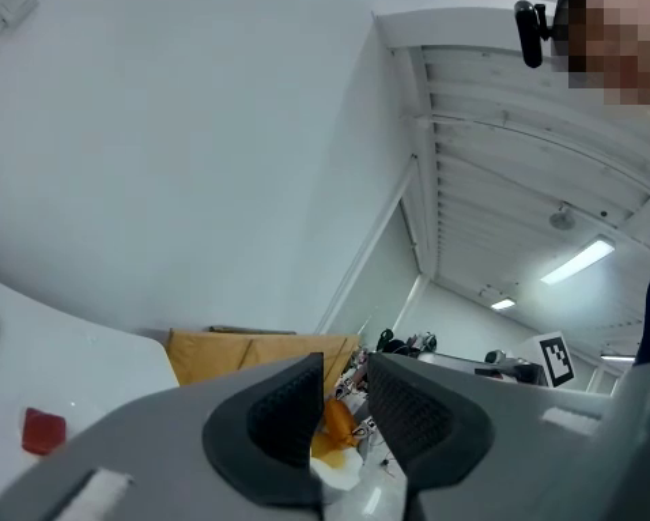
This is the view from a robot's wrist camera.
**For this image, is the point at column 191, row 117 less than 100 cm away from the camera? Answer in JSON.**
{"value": true}

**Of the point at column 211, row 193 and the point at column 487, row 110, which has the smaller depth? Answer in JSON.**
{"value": "point at column 211, row 193"}

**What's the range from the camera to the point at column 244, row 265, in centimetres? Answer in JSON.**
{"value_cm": 88.0}

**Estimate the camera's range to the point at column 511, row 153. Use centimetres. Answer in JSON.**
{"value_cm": 102.2}

